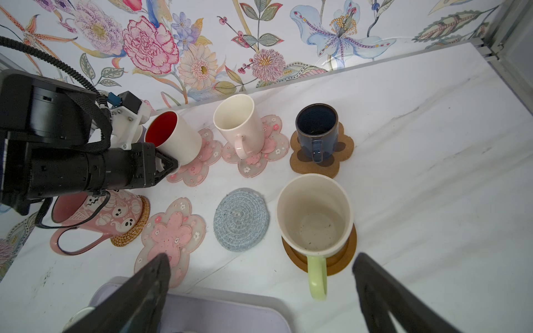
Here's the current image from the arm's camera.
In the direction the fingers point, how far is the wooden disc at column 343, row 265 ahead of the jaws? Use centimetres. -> around 10.2 centimetres
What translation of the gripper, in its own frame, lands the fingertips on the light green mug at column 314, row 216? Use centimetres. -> right: 8.8 centimetres / down: 11.9 centimetres / forward: 15.7 centimetres
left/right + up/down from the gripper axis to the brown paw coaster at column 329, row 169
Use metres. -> right: 0.126 metres / down: 0.078 metres
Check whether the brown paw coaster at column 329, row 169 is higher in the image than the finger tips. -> yes
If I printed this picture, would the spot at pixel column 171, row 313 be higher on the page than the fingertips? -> no
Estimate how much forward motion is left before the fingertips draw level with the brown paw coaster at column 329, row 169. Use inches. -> around 8.8 inches
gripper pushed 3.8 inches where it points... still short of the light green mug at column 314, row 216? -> yes
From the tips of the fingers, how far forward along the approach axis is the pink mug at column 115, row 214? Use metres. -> around 0.220 metres
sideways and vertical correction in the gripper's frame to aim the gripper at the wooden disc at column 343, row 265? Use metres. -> right: 0.118 metres / down: 0.151 metres
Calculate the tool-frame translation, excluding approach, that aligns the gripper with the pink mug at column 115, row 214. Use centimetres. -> left: 27.8 centimetres / down: 17.1 centimetres
